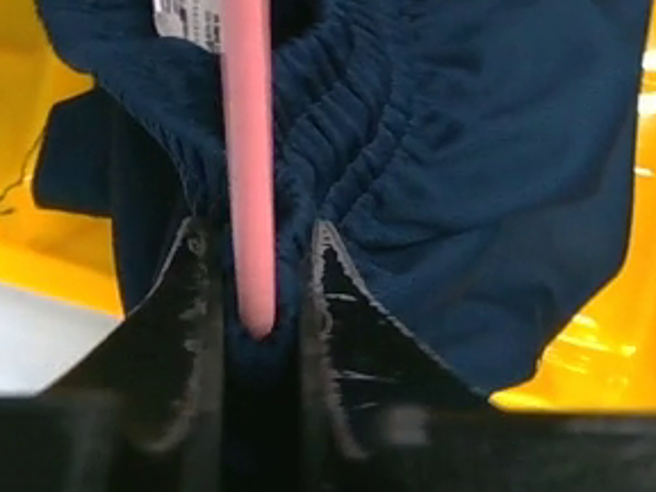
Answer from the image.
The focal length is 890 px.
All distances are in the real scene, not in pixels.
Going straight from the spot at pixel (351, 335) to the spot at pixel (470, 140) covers 11.4cm.
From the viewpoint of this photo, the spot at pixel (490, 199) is 20.1cm away.
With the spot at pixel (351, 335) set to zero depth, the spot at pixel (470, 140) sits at 10.5cm.
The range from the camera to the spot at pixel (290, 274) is 12.0cm.
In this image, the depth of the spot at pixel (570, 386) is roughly 28.8cm.
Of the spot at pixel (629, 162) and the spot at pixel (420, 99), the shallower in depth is the spot at pixel (420, 99).
